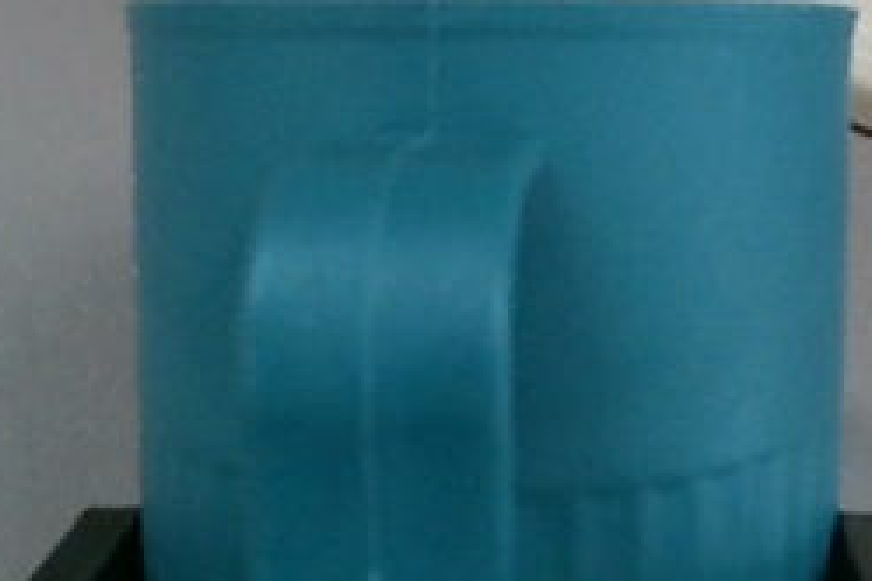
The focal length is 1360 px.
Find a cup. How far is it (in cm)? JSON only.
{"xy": [488, 260], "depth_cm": 10.0}
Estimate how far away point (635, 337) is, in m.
0.120
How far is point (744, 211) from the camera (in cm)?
12.5
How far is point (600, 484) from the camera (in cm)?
12.0
